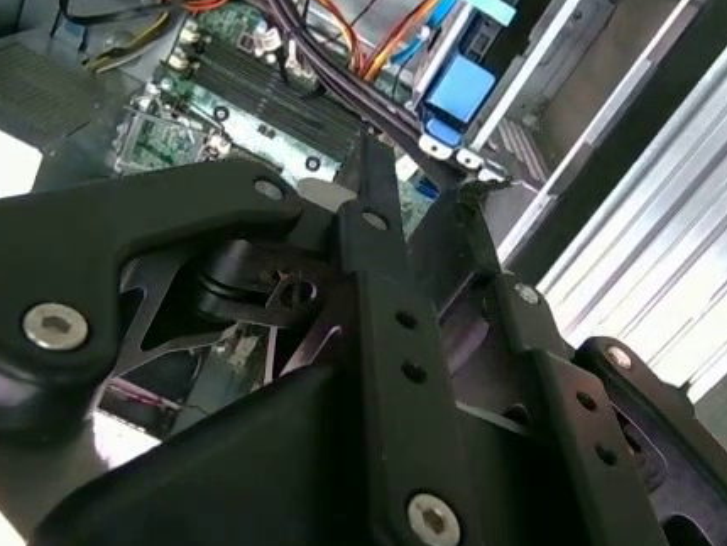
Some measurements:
**Question:** Looking at this photo, what's the depth of the spot at pixel column 374, row 506 (centimetres)? Digits only.
**Answer:** 6.5

**Question:** Can you tell how far the spot at pixel column 317, row 425 is from the camera (centimetres)? Digits only.
**Answer:** 7.9

**Question:** Which sits further from the lens, the spot at pixel column 663, row 186 or the spot at pixel column 166, row 311?
**Answer:** spot at pixel column 663, row 186

**Question:** What's the length of the vector from the spot at pixel column 166, row 311 to the spot at pixel column 295, row 196 (centimetres)? Digits only.
**Answer:** 2.8

**Question:** What depth does the camera see the spot at pixel column 616, row 357 at (centimetres)? Digits only.
**Answer:** 12.3

**Question:** depth from camera for the spot at pixel column 714, row 418
(in centimetres) Digits only.
**Answer:** 163.1

